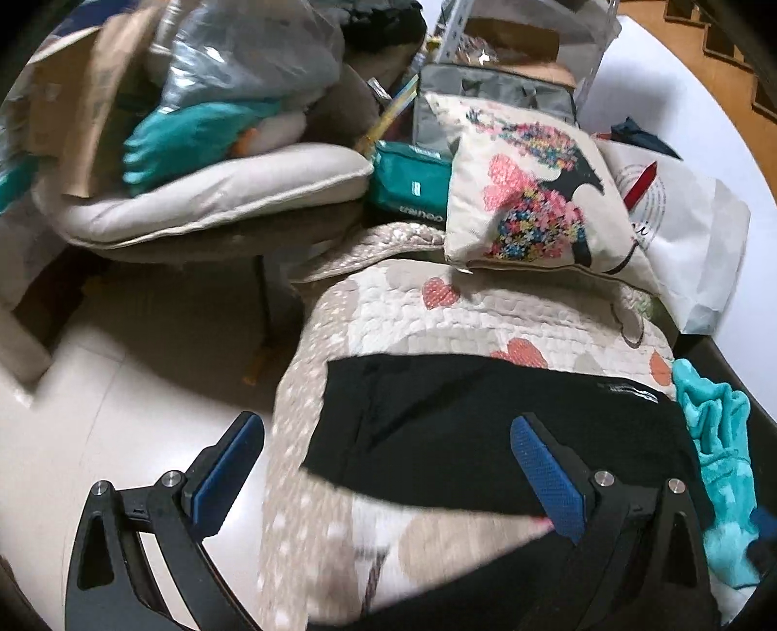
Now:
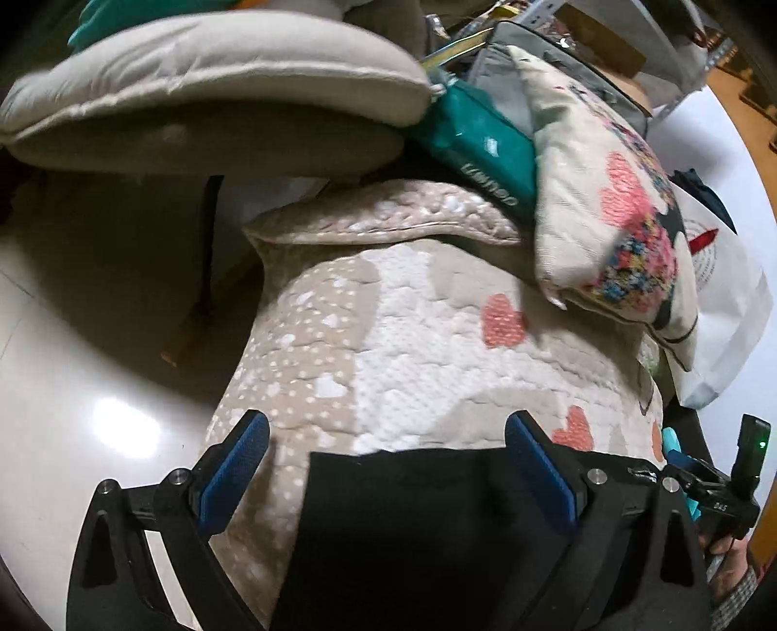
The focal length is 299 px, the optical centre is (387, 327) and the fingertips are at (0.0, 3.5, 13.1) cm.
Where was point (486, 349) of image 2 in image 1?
[427, 309]
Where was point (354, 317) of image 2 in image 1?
[346, 307]
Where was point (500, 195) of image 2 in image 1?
[431, 217]
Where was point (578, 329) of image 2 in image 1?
[511, 286]
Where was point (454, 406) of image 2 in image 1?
[403, 338]
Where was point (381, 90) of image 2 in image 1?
[333, 189]
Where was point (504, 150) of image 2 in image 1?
[426, 186]
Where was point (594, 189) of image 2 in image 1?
[478, 191]
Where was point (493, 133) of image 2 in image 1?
[418, 176]
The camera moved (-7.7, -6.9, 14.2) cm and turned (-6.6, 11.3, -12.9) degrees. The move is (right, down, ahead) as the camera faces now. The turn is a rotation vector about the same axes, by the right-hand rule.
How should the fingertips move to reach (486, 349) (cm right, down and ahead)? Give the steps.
Same point in image 1: (427, 309)
Lens distortion: small
Without the rotation = (427, 309) rotated by (6.6, -11.3, 12.9) degrees = (375, 277)
Shift in x = 375 - 486 = -111 px
Pixels from centre = 375 - 387 = -12 px
Depth = (focal length * move right - pixels from centre * move ahead) / shift = (299 * (-7.7) - (-12) * 14.2) / (-111) = (-2302.3 - (-170.4)) / (-111) = -2131.9 / (-111) = 19.2 cm
Right of the camera ≈ 6.6 cm
Down from the camera ≈ 1.5 cm
From the fingertips = (right, down, depth) - fingertips = (6.6, 1.5, 19.2) - (0.0, 3.5, 13.1) = (6.6, -2.0, 6.1) cm
Would the fingertips close on that exact spot? no
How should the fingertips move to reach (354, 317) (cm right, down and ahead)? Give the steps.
Same point in image 1: (346, 307)
Lens distortion: small
Without the rotation = (346, 307) rotated by (6.6, -11.3, 12.9) degrees = (293, 254)
Shift in y = 254 - 317 = -63 px
Pixels from centre = 254 - 327 = -73 px
Depth = (focal length * move down - pixels from centre * move ahead) / shift = (299 * (-6.9) - (-73) * 14.2) / (-63) = (-2063.1 - (-1036.6)) / (-63) = -1026.5 / (-63) = 16.3 cm
Right of the camera = (x - centre x) * depth / focal length = (354 - 387) * 16.3 / 299 = -1.8 cm
Down from the camera = (y - centre y) * depth / focal length = (317 - 327) * 16.3 / 299 = -0.5 cm
From the fingertips = (right, down, depth) - fingertips = (-1.8, -0.5, 16.3) - (0.0, 3.5, 13.1) = (-1.8, -4.0, 3.2) cm
Would the fingertips close on that exact spot? no
